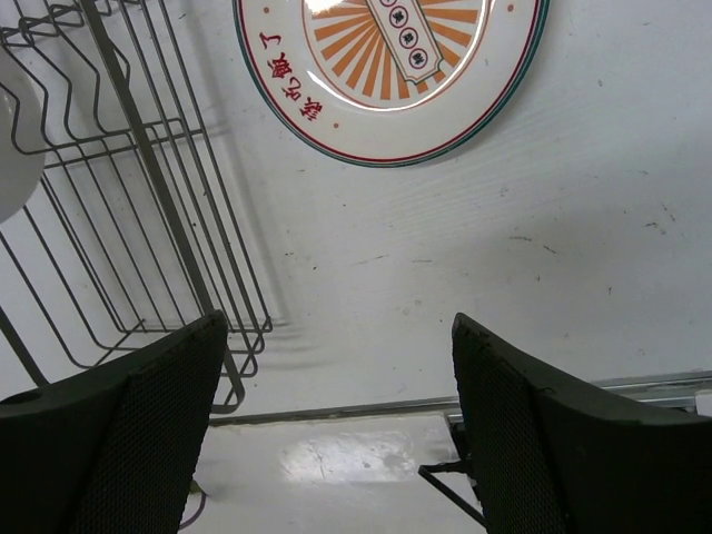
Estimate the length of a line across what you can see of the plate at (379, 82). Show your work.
True size ≈ 17.9 cm
Edge pixels: (255, 83), (518, 83)
Size in the image = 518 − 255 = 263 px
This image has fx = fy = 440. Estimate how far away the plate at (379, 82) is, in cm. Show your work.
Depth = focal length × true size / size in the image = 440 × 17.9 / 263 = 29.9 cm
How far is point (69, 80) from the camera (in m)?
0.395
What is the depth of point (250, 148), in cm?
36.9
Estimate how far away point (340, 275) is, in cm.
39.7
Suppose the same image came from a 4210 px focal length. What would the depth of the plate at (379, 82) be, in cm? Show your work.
Depth = focal length × true size / size in the image = 4210 × 17.9 / 263 = 286.5 cm
